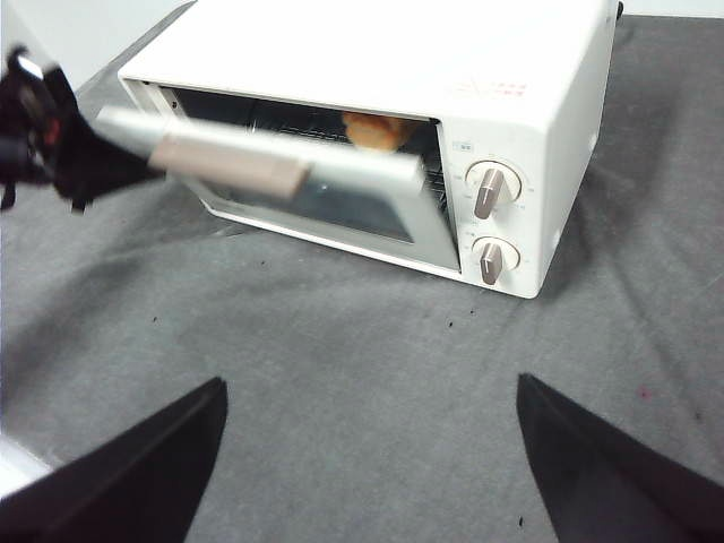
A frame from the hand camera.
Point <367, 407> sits 42 centimetres from the camera.
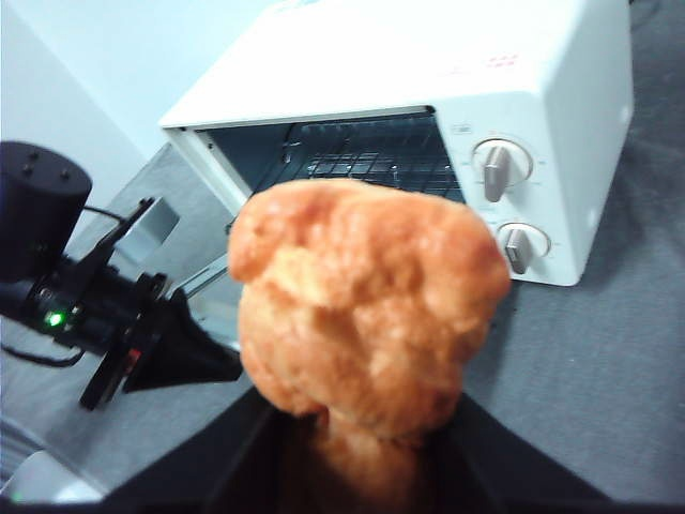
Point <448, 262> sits 8 centimetres from the camera.
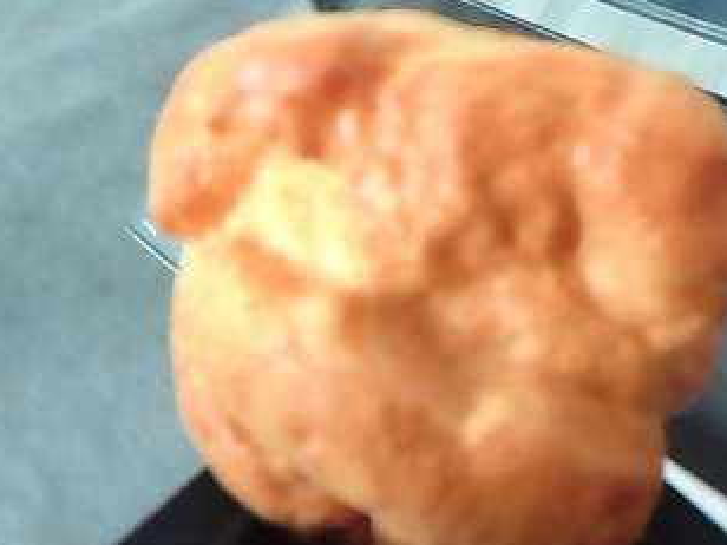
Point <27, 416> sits 45 centimetres from the camera.
